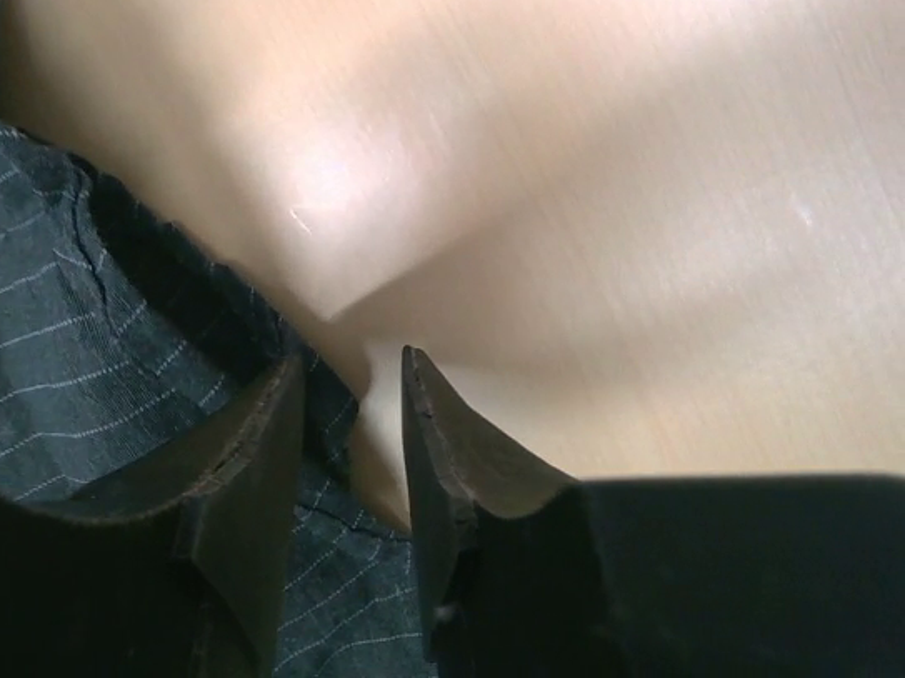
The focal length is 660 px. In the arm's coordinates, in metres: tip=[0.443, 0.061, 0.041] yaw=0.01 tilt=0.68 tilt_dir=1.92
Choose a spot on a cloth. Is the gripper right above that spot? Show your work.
Cloth: pixel (35, 332)
Spot straight below the gripper: (365, 352)
Gap right in the picture: about -0.077 m
Gap up in the picture: about 0.006 m
Picture right, in the arm's axes = (cos(yaw), sin(yaw)) = (cos(0.01), sin(0.01)) = (1.000, 0.010)
Picture up, in the arm's axes = (-sin(yaw), cos(yaw)) = (-0.010, 1.000)
Move = gap right * picture right + gap up * picture up = -0.077 * (1.000, 0.010) + 0.006 * (-0.010, 1.000) = (-0.077, 0.005) m
Target = tip + move = (0.443, 0.061) + (-0.077, 0.005) = (0.366, 0.066) m
Distance to move = sqrt((-0.077)^2 + 0.005^2) = 0.077 m
Lined up (within 0.02 m)? 0.077 >= 0.02, so no
